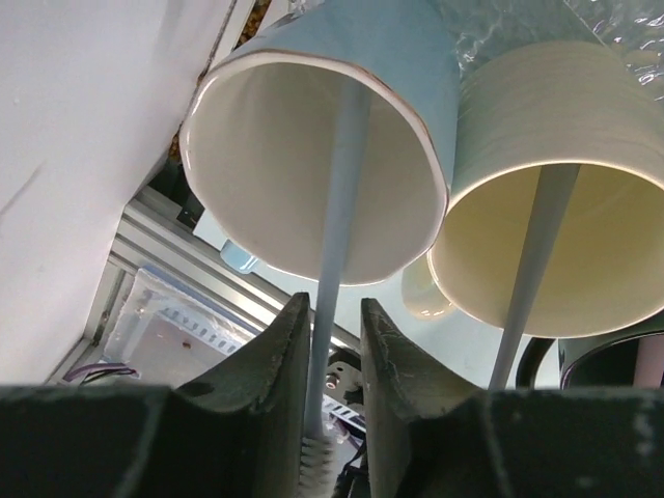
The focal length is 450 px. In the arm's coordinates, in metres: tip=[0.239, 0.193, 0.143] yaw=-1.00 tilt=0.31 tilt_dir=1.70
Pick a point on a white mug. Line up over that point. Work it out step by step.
White mug: at (558, 108)
Going straight down, the gripper lands at: (345, 282)
Gap right in the image ~ 0.060 m
Gap up in the image ~ 0.048 m
Image right, in the arm's axes = (cos(yaw), sin(yaw)) = (cos(-1.00), sin(-1.00)) = (0.540, -0.841)
Image up, in the arm's axes = (-sin(yaw), cos(yaw)) = (0.841, 0.540)
Move = gap right * image right + gap up * image up = 0.060 * (0.540, -0.841) + 0.048 * (0.841, 0.540) = (0.073, -0.025) m
New position = tip + move = (0.239, 0.193) + (0.073, -0.025) = (0.312, 0.168) m
Length of the move = sqrt(0.073**2 + (-0.025)**2) = 0.077 m
Lined up before the move (within 0.02 m)? 0.077 >= 0.02, so no
